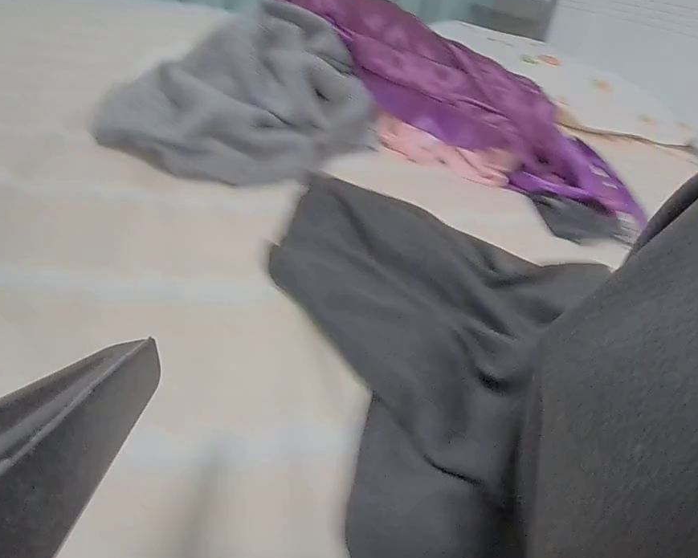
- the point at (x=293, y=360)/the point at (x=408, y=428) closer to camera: point at (x=408, y=428)
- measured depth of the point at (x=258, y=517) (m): 0.13
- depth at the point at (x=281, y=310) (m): 0.20
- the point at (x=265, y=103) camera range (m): 0.26
